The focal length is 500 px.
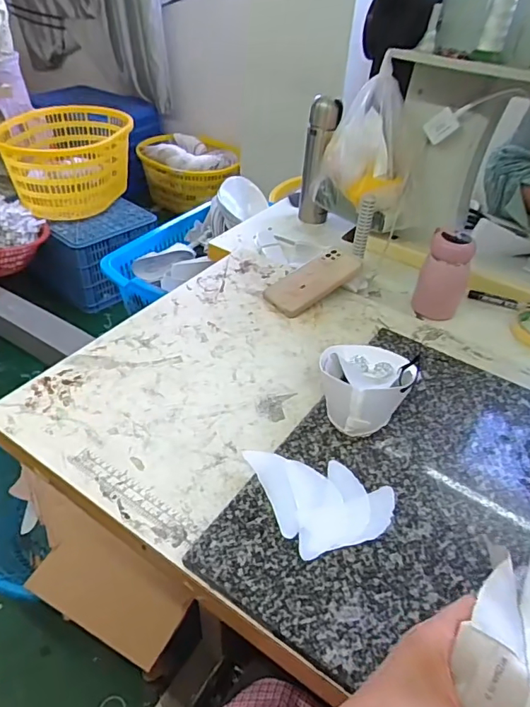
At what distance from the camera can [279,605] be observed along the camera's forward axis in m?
0.443

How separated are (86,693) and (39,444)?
0.820 m

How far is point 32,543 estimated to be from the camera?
1.175 metres

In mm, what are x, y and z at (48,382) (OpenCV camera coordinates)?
(-282, 37, 652)

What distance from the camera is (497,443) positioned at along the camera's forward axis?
23.89 inches

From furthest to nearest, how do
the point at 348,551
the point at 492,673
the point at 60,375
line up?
the point at 60,375 → the point at 348,551 → the point at 492,673

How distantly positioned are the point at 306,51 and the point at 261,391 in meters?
1.844

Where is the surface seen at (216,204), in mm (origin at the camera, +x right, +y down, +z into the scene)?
(-134, -412, 1386)

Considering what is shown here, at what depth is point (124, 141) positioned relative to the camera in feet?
7.080

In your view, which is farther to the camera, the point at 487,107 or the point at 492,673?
the point at 487,107

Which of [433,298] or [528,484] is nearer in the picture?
[528,484]

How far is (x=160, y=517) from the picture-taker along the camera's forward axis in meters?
0.518

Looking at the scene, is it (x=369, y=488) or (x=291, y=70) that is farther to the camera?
(x=291, y=70)

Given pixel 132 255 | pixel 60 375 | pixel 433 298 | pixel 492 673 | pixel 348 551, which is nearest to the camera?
pixel 492 673

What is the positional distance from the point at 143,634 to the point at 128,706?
0.664ft

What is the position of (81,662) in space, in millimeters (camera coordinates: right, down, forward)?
(-413, 696, 1126)

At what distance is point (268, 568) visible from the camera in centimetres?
46.8

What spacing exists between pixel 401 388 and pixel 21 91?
7.967ft

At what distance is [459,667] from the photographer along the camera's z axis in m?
0.322

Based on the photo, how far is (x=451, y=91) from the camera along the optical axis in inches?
33.82

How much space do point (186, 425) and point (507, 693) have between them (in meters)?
0.409

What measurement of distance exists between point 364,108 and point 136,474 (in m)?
0.709

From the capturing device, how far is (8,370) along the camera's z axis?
1737 millimetres
